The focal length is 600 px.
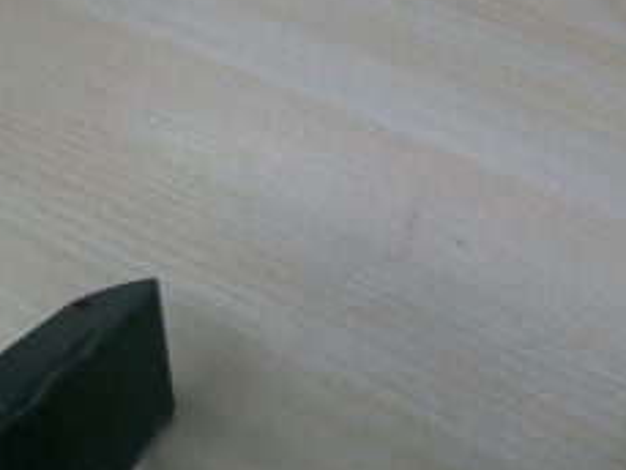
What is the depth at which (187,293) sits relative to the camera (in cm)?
11.4

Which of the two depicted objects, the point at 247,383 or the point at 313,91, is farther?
the point at 313,91

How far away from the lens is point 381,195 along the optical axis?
0.12 meters

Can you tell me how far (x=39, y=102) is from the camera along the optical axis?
5.61 inches

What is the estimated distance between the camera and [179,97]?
5.45 inches

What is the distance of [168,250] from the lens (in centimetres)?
12.0

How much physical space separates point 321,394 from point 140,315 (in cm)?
3.5

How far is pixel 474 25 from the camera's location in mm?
139

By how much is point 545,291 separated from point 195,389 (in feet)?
0.21

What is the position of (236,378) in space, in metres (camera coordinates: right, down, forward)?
(-0.013, 0.025, 0.105)

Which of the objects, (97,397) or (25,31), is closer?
(97,397)

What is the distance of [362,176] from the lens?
122mm

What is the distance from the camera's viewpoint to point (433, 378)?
10.0 cm

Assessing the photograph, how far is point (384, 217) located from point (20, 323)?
0.229 feet

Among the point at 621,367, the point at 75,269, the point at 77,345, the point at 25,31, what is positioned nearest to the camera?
the point at 77,345

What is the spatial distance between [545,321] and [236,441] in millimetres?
57

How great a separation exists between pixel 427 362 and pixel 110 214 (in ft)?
0.23

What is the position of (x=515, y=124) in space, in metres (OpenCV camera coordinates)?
(0.043, -0.024, 0.124)

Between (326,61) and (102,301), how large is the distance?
0.08 meters

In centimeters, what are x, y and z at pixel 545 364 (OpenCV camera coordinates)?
(4.0, 2.3, 9.8)

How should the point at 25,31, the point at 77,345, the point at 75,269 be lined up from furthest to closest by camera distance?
the point at 25,31
the point at 75,269
the point at 77,345

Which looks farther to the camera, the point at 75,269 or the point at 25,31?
the point at 25,31

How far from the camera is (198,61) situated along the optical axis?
5.64 inches
